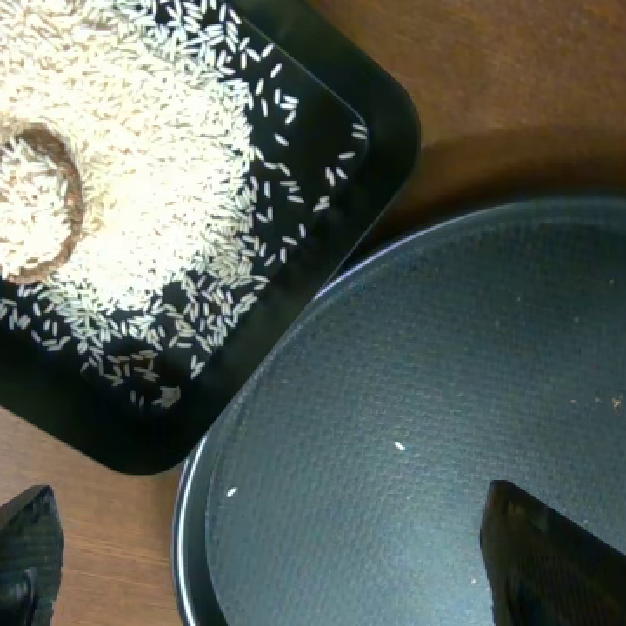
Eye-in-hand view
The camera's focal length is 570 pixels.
am i left of the round textured tray near (519,400)
A: Yes B: No
A
Camera-to-round textured tray near (519,400) range?
A: 27.4 cm B: 54.9 cm C: 38.8 cm D: 19.4 cm
A
